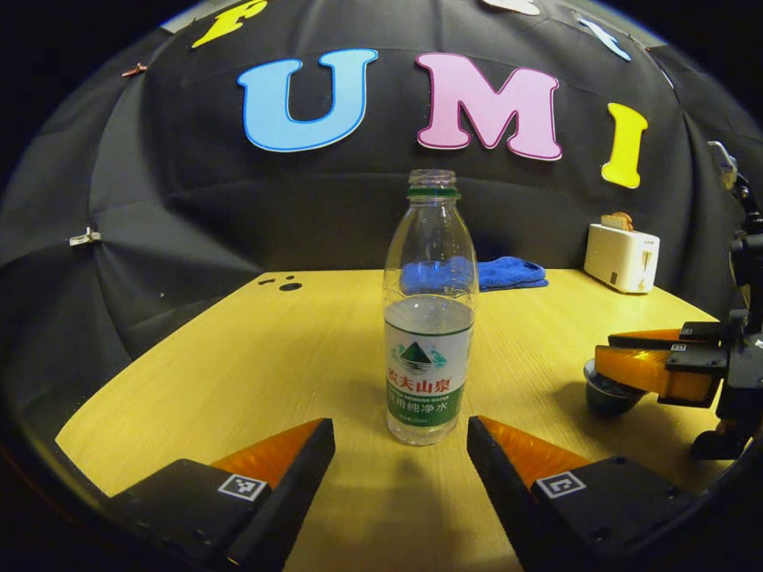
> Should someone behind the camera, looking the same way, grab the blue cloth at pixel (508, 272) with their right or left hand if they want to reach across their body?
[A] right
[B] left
B
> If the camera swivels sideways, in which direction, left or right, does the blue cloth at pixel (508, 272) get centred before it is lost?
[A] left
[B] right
B
